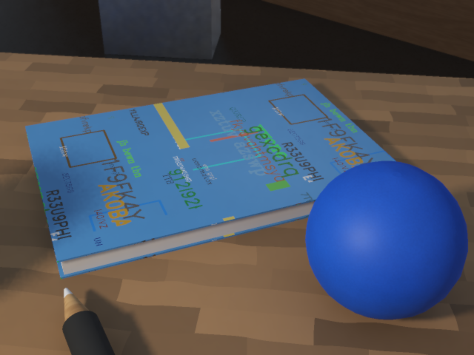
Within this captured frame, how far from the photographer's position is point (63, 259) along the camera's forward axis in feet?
0.994

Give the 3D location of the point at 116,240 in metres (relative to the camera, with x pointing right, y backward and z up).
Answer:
(-0.061, -0.315, -0.032)

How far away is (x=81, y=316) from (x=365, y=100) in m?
0.286

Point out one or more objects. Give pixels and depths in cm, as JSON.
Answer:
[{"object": "book", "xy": [189, 171], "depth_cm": 36.7}]

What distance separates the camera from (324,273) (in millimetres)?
267

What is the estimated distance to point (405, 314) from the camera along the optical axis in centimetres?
26.4

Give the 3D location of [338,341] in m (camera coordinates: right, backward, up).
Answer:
(0.046, -0.279, -0.074)

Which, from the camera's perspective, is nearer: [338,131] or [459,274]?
[459,274]

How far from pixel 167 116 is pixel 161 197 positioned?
0.092 metres

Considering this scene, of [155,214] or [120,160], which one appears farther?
[120,160]

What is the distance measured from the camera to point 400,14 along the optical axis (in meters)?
2.922

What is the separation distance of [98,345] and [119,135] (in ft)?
0.573

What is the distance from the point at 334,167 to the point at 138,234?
0.127 metres

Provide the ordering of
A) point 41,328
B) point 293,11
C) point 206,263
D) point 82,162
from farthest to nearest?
point 293,11
point 82,162
point 206,263
point 41,328

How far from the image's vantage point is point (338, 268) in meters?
0.258

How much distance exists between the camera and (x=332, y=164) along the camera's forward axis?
375 millimetres

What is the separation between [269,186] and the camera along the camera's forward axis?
0.356m

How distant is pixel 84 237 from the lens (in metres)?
0.317
